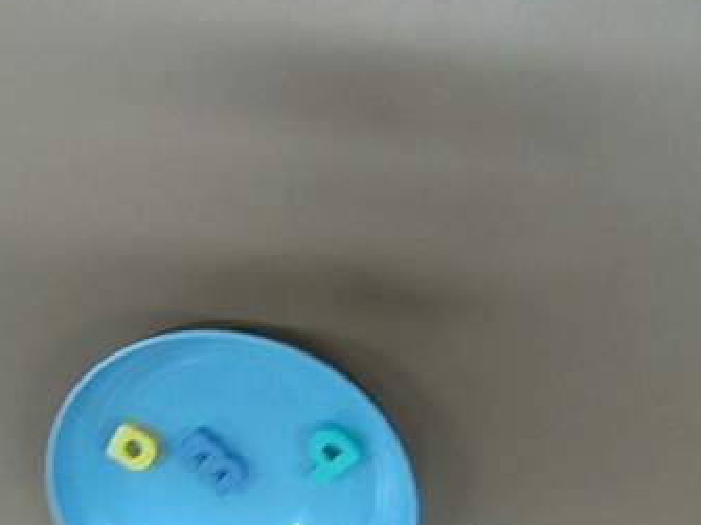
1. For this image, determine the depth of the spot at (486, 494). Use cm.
43.5 centimeters.
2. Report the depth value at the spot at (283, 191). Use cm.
39.1 centimeters.
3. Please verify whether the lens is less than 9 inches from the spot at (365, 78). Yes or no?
No.
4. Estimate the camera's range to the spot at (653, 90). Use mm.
361 millimeters.
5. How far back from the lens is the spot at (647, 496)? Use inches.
16.8 inches.
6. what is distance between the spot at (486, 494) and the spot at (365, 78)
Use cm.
22.6 centimeters.
